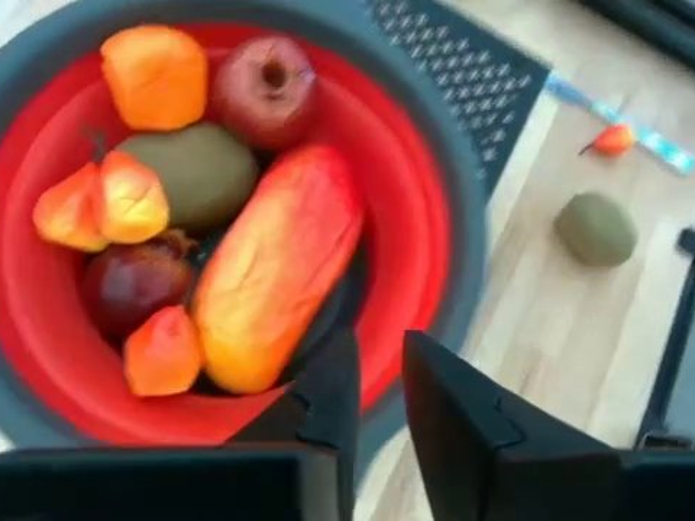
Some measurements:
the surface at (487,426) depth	2.5 inches.
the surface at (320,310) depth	9.0 inches.
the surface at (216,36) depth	7.9 inches.
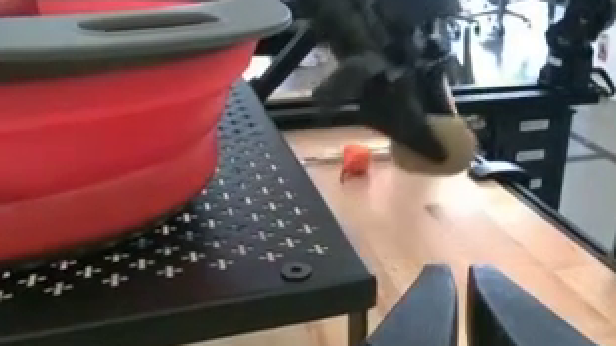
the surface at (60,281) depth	8.3 inches.
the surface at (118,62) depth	6.6 inches.
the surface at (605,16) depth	33.3 inches.
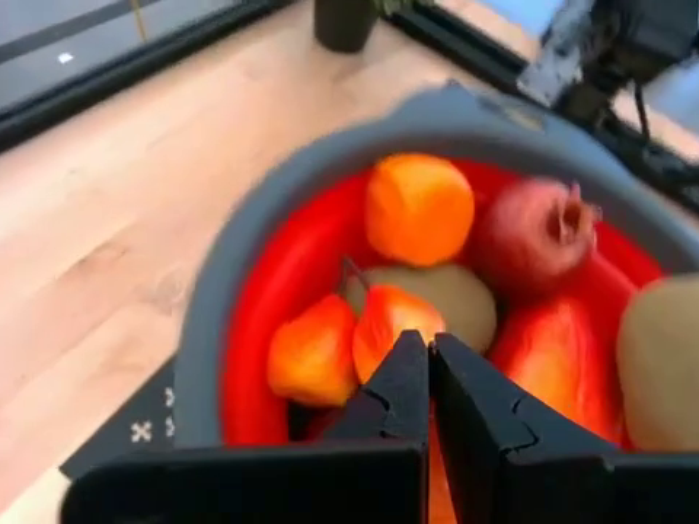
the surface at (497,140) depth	7.3 inches.
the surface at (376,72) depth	22.3 inches.
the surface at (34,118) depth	15.9 inches.
